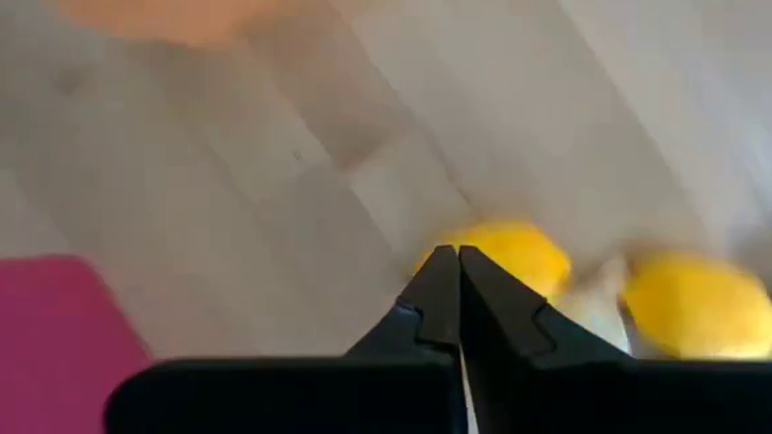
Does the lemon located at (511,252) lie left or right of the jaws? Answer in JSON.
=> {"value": "right"}
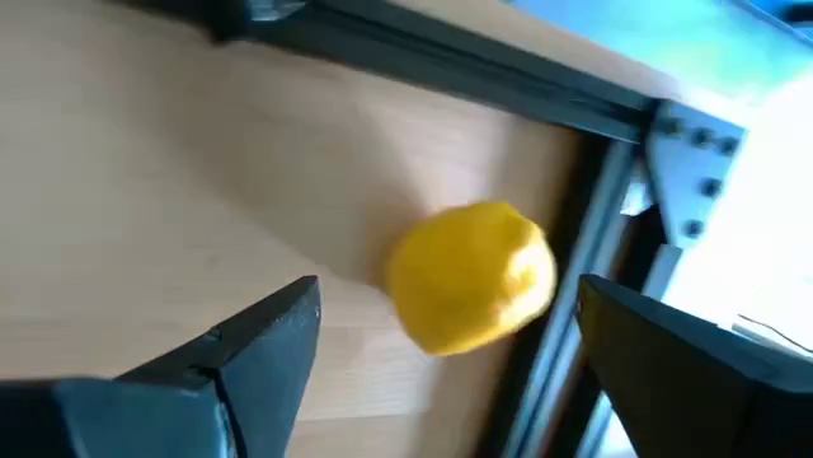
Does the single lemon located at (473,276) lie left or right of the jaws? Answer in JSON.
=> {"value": "right"}
